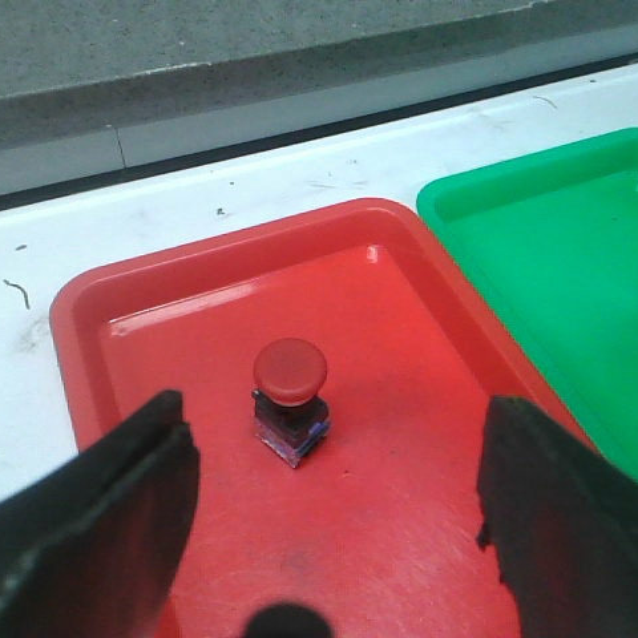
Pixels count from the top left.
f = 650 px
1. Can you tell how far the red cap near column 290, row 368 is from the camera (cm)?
Estimated at 33.3 centimetres.
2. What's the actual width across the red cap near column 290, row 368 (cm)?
Maybe 3.6 centimetres.
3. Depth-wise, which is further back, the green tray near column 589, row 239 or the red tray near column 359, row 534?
The green tray sits farther back.
